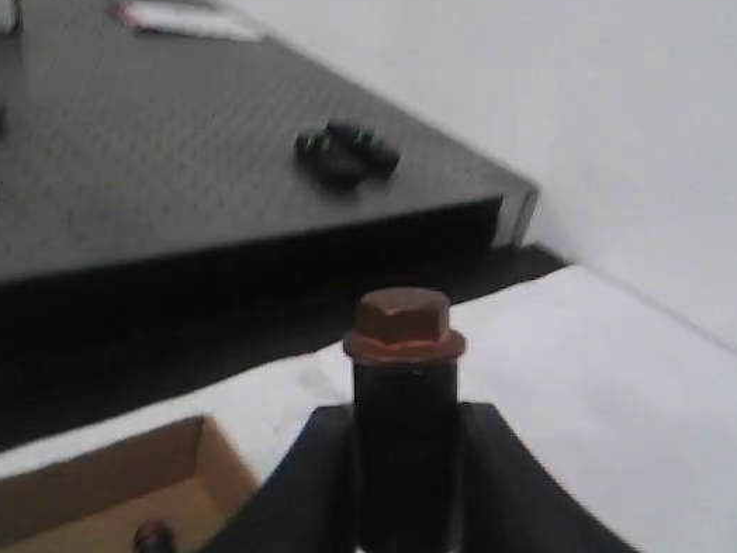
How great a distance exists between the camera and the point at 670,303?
1.904ft

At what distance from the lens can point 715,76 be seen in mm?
540

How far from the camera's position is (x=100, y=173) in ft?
1.631

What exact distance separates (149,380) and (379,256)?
20.7 centimetres

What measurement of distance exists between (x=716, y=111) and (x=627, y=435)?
11.05 inches

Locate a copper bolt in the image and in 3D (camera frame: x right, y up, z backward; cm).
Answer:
(400, 325), at (0.5, -0.8, -10.6)

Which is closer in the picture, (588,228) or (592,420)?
(592,420)

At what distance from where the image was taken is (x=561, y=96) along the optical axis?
0.638 m

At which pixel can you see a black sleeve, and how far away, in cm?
[400, 449], 10.6 cm

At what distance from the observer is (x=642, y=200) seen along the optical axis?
60.9 cm

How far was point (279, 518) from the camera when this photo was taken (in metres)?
0.083

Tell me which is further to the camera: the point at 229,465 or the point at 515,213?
the point at 515,213

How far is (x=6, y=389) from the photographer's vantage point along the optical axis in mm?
365

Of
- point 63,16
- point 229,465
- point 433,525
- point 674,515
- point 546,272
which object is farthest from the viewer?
point 63,16

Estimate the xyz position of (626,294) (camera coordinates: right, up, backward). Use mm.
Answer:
(209, -15, -555)

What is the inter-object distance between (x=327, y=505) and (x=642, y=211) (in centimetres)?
58.8

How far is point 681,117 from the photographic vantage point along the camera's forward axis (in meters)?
0.567

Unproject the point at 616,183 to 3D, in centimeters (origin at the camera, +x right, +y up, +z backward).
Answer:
(22.5, 8.4, -62.1)

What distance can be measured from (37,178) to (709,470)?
0.474 metres
